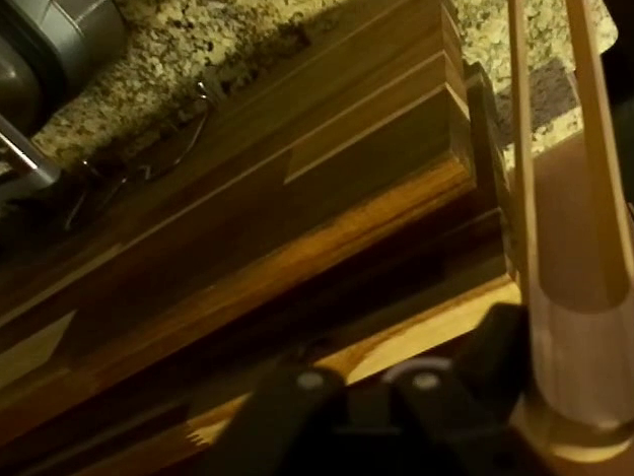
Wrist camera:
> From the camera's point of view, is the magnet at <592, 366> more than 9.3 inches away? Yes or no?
No.
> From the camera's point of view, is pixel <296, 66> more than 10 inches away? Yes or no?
Yes.
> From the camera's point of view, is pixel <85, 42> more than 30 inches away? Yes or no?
No.
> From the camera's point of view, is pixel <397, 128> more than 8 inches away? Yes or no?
Yes.
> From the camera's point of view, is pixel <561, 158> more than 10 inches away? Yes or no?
Yes.
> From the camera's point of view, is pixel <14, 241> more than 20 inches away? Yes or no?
Yes.
